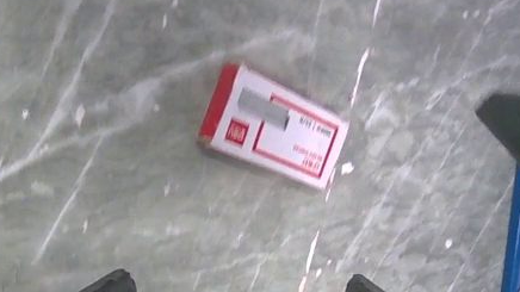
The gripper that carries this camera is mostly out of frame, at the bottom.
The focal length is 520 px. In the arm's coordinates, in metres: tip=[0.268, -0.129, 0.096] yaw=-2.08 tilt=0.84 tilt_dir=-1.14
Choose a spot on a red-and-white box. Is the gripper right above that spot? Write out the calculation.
Red-and-white box: pixel (268, 126)
Spot straight below the gripper: (129, 215)
Gap right in the picture ~ 0.061 m
Gap up in the picture ~ 0.037 m
Picture right, in the arm's axes = (cos(yaw), sin(yaw)) = (cos(-2.08), sin(-2.08)) = (-0.487, -0.873)
Picture up, in the arm's axes = (-sin(yaw), cos(yaw)) = (0.873, -0.487)
Move = gap right * picture right + gap up * picture up = 0.061 * (-0.487, -0.873) + 0.037 * (0.873, -0.487) = (0.003, -0.071) m
Goal = tip + move = (0.268, -0.129) + (0.003, -0.071) = (0.271, -0.200) m
Length of the move = sqrt(0.003**2 + (-0.071)**2) = 0.071 m
Lined up (within 0.02 m)? 0.071 >= 0.02, so no
